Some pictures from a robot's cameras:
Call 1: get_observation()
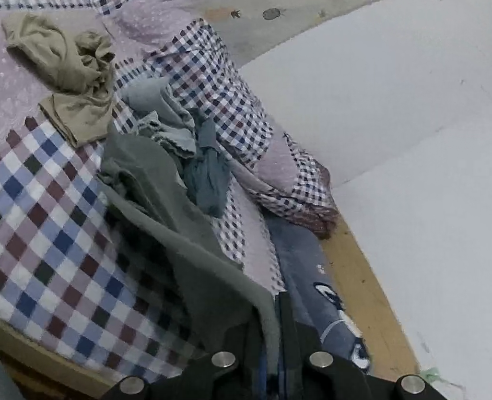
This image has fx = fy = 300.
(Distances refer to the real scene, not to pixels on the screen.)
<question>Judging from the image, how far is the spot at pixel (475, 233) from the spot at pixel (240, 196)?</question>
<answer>1.27 meters</answer>
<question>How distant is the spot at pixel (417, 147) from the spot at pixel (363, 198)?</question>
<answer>0.61 meters</answer>
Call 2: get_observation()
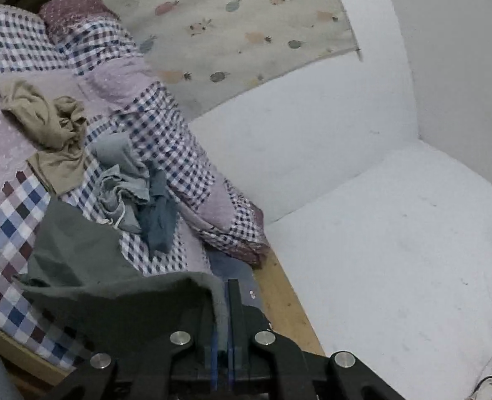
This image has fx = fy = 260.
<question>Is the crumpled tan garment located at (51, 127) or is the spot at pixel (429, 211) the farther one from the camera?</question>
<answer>The spot at pixel (429, 211)</answer>
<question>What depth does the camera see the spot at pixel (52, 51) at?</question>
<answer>0.61 meters</answer>
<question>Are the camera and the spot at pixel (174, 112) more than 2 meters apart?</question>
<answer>No</answer>
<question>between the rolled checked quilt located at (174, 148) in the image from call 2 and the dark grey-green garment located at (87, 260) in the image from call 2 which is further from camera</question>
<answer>The rolled checked quilt</answer>
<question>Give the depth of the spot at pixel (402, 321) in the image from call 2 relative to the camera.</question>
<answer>1.14 meters</answer>
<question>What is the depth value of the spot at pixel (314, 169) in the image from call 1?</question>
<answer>1.60 meters</answer>
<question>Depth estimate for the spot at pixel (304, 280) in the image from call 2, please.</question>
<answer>1.62 meters</answer>
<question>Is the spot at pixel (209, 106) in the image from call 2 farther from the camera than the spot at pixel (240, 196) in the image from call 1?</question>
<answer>Yes</answer>
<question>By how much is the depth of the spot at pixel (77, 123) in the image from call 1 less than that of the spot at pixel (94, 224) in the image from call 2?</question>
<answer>0.07 meters</answer>
